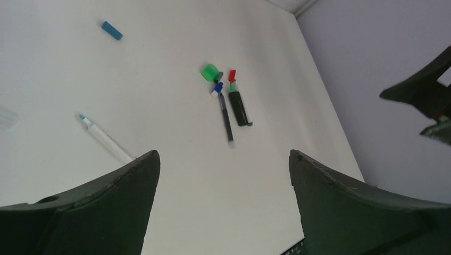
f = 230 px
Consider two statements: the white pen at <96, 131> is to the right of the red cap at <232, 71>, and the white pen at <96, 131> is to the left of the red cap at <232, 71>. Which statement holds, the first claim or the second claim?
The second claim.
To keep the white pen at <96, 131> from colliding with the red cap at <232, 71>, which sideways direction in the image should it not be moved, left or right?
Right.
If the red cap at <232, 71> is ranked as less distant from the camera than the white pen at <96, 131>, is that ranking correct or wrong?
Wrong.
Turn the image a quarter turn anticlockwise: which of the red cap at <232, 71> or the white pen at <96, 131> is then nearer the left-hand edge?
The red cap.
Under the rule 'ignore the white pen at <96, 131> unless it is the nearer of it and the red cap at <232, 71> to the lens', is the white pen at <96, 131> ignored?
No.
